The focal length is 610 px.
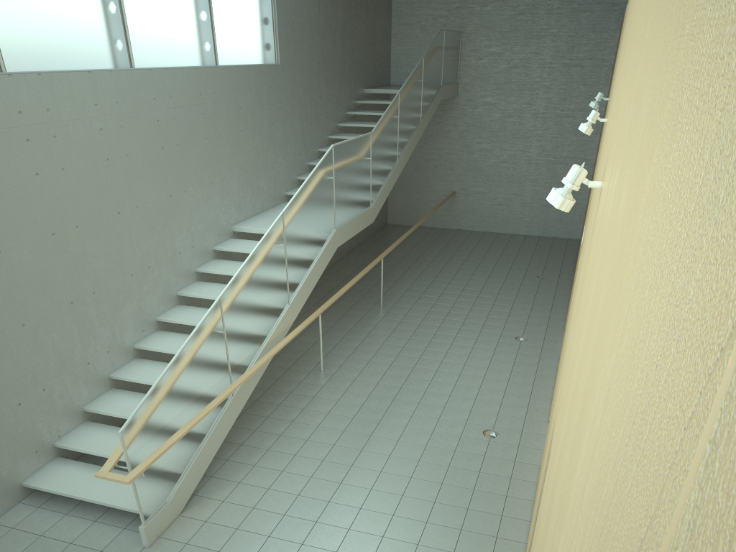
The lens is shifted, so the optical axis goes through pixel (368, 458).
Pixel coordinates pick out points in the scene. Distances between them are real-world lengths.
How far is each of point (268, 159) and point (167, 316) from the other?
3.48m

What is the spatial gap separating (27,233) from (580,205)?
39.7 feet

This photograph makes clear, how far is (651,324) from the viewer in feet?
1.35

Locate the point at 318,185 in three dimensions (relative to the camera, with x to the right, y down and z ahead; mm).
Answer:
(-604, -3311, 7386)

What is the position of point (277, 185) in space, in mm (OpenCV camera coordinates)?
(-1423, -4307, 9634)

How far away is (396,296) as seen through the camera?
35.6 feet

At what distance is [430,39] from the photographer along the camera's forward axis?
13096 millimetres

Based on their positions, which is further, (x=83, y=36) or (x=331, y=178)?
(x=331, y=178)

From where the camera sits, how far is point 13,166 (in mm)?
5165

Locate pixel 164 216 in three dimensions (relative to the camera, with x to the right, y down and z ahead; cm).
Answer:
(-239, -284, 715)

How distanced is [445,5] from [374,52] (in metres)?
1.87

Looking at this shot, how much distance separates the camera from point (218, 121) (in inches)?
308

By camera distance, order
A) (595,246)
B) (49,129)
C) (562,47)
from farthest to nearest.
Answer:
(562,47) → (49,129) → (595,246)

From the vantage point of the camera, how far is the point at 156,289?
7.25 m

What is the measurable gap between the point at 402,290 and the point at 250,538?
23.0 ft

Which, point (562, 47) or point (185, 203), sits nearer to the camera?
point (185, 203)

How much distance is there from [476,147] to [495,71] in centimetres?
149

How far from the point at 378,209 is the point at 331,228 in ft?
6.50

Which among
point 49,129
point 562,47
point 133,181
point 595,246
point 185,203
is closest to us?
point 595,246

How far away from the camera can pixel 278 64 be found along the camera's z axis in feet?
29.7

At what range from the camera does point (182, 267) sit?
767 cm

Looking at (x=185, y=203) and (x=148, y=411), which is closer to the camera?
(x=148, y=411)

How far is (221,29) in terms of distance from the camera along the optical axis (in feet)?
25.0
